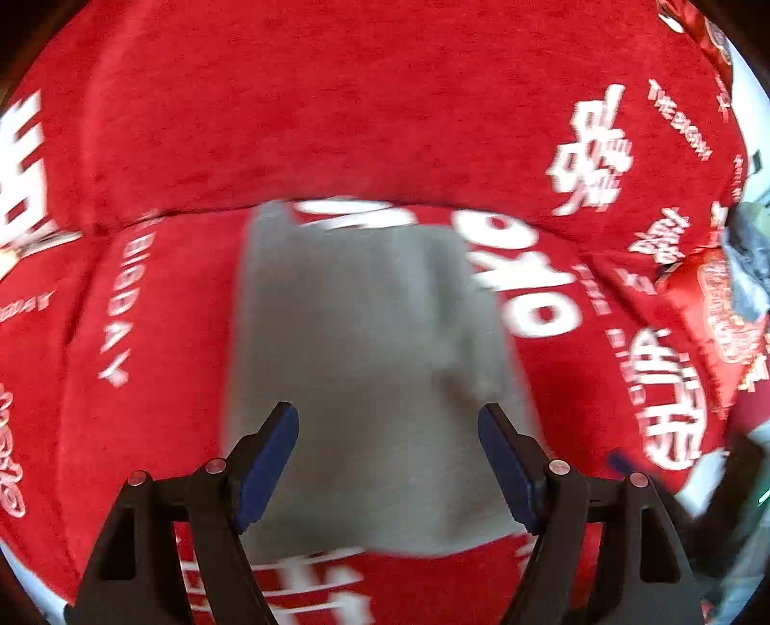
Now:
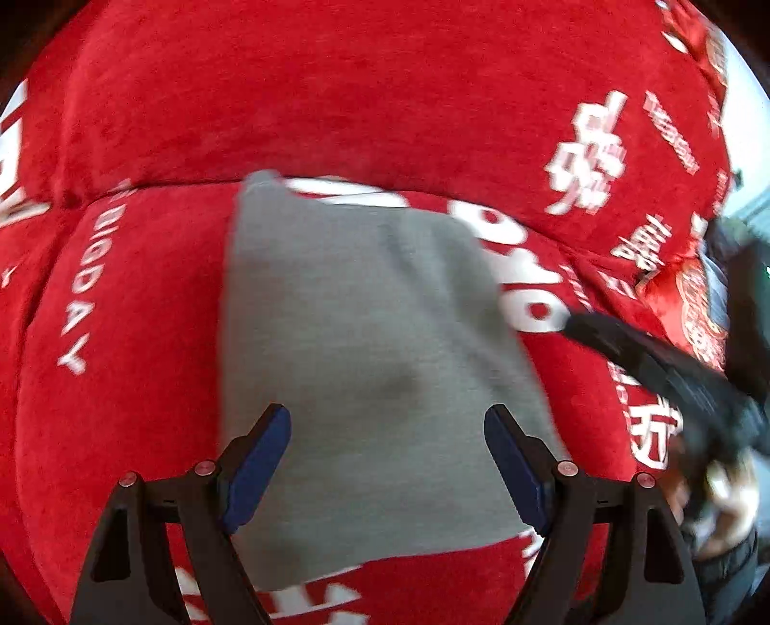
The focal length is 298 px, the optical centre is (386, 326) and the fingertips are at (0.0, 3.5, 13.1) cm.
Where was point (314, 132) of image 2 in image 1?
[315, 159]
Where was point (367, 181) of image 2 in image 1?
[372, 199]
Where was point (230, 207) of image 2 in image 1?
[246, 233]
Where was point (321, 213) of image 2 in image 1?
[324, 236]
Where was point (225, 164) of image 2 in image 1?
[239, 193]
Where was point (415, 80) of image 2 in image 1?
[403, 101]
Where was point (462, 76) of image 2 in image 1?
[449, 90]
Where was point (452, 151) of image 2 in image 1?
[450, 164]
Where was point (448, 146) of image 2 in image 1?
[445, 160]
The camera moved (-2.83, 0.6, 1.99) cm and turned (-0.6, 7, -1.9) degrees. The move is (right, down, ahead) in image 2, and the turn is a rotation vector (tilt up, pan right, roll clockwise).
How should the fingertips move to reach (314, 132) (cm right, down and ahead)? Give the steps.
Match in image 1: (315, 159)
Lens distortion: too large to triangulate
Depth by eye ≈ 21.7 cm
Right of the camera ≈ -6.4 cm
Down from the camera ≈ -17.2 cm
From the fingertips = (right, down, depth) − fingertips = (-6.4, -17.2, 21.7) − (0.0, 3.5, 13.1) = (-6.4, -20.7, 8.6) cm
Would closing now pinch that exact spot? no
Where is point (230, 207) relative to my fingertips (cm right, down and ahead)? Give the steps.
Match in image 1: (246, 233)
Lens distortion: too large to triangulate
Depth by eye ≈ 24.3 cm
Right of the camera ≈ -15.1 cm
Down from the camera ≈ -11.6 cm
From the fingertips = (right, down, depth) − fingertips = (-15.1, -11.6, 24.3) − (0.0, 3.5, 13.1) = (-15.1, -15.1, 11.2) cm
Would closing now pinch that exact spot? no
